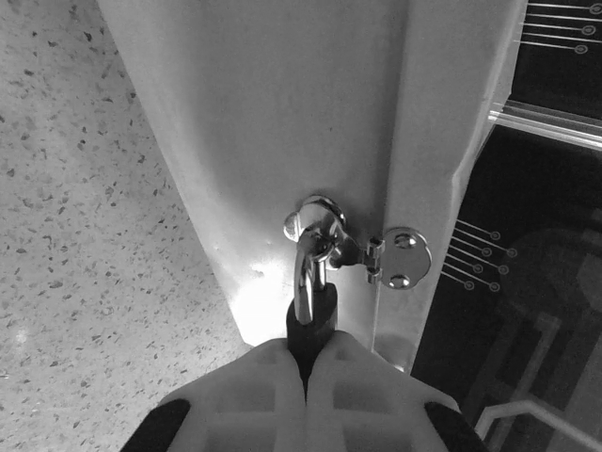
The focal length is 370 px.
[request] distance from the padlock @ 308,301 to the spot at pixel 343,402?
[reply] About 0.9 in.
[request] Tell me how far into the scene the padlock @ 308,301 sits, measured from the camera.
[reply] I'd say 3.3 in.
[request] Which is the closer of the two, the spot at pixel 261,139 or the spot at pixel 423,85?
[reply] the spot at pixel 423,85
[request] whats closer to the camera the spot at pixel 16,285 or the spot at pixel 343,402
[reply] That's the spot at pixel 343,402.
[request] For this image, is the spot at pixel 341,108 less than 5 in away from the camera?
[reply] yes
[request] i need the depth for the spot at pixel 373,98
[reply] 2.8 in or so.
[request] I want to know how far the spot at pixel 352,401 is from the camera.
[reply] Approximately 2.8 in.
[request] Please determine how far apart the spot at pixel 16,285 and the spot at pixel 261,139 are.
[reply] 4.2 in
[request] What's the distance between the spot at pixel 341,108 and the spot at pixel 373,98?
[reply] It's about 0.3 in.
